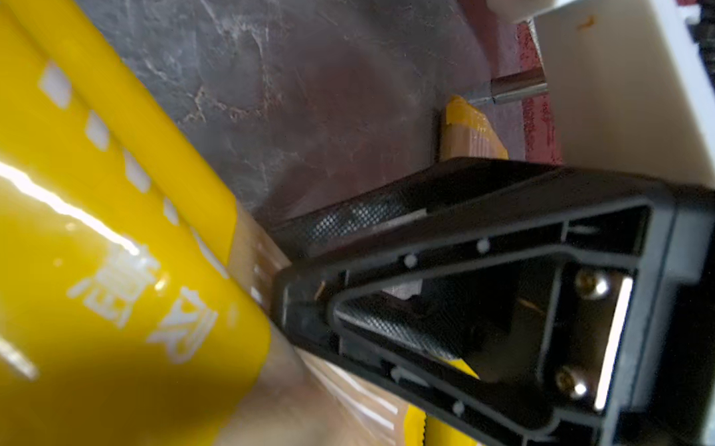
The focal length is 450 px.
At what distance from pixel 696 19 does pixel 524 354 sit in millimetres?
95

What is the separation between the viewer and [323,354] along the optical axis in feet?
0.342

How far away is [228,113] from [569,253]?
0.099 metres

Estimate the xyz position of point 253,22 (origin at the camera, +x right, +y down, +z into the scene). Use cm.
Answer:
(-3.7, -6.5, 15.2)

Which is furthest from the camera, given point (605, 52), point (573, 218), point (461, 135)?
point (461, 135)

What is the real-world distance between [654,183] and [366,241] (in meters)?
0.057

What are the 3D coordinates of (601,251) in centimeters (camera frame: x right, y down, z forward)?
(4.8, 0.6, 10.0)

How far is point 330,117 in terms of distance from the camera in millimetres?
194

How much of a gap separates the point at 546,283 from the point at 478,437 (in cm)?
3.7

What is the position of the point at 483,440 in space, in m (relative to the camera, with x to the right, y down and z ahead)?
(0.028, 0.047, 0.110)

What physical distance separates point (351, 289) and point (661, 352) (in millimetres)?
67

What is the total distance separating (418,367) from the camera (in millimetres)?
107

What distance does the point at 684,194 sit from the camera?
0.100 meters

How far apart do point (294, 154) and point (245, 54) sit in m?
0.039

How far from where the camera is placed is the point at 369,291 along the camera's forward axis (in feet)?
0.340

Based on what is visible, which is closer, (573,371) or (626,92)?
(573,371)

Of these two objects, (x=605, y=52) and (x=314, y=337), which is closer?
(x=314, y=337)

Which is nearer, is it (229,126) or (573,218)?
(573,218)

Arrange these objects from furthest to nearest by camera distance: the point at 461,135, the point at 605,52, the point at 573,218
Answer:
the point at 461,135 → the point at 605,52 → the point at 573,218

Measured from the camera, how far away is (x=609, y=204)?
0.098 meters

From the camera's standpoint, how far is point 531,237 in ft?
0.342

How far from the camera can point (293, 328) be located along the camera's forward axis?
103mm

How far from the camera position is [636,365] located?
0.347 feet
